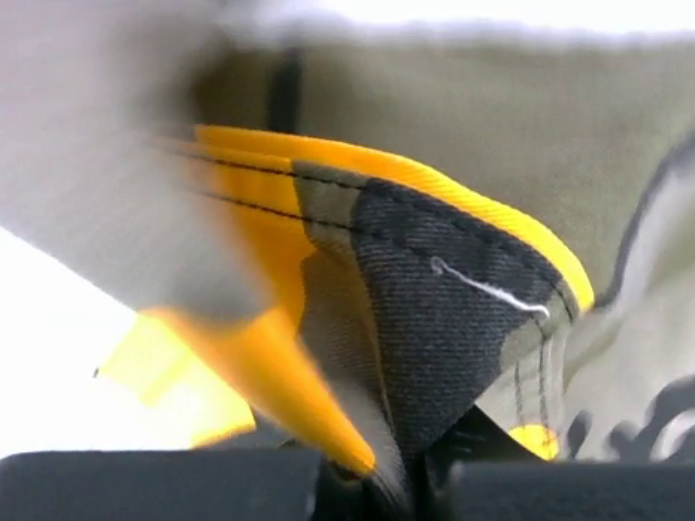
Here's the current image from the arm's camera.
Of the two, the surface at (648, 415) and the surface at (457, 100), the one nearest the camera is the surface at (457, 100).
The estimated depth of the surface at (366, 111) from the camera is 17.7 cm.
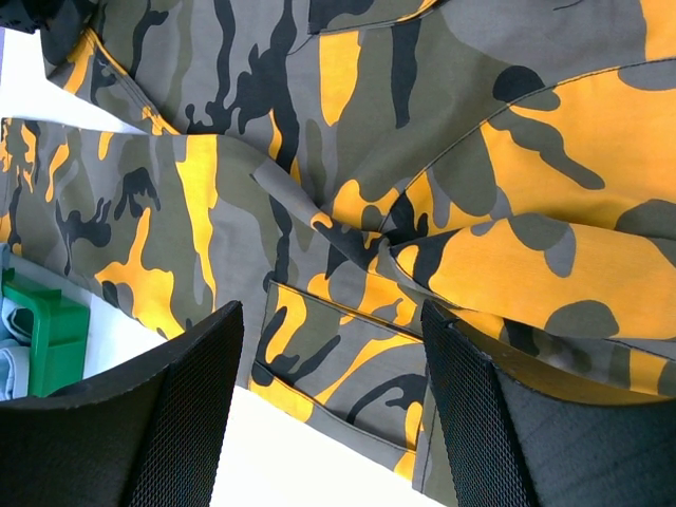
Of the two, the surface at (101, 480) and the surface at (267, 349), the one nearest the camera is the surface at (101, 480).
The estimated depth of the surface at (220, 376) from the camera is 12.0 cm.
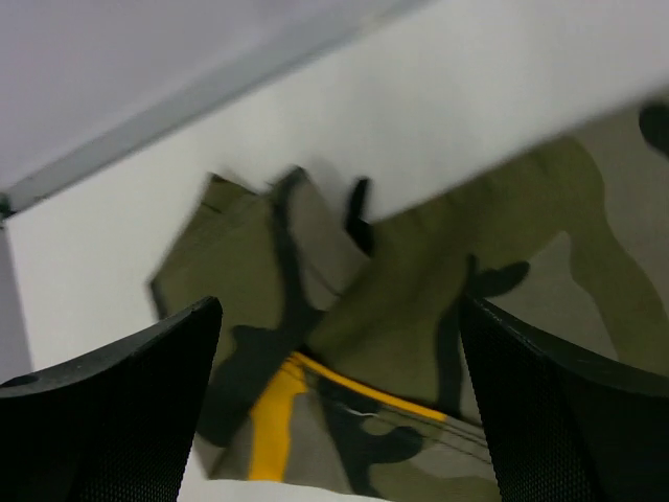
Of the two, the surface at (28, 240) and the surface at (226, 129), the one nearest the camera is the surface at (226, 129).
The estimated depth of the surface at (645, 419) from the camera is 5.7 cm.
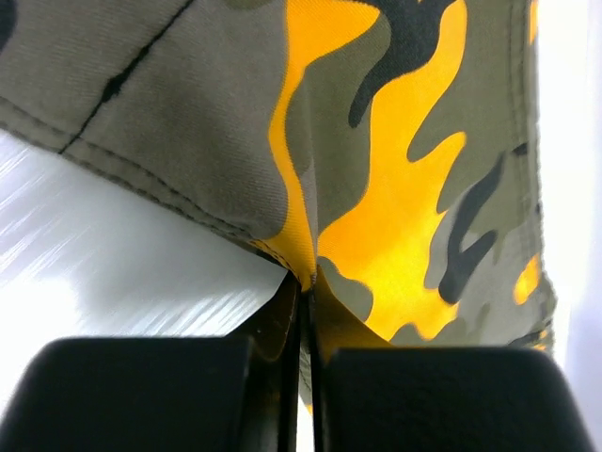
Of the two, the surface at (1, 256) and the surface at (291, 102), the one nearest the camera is the surface at (1, 256).
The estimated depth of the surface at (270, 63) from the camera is 11.1 cm.
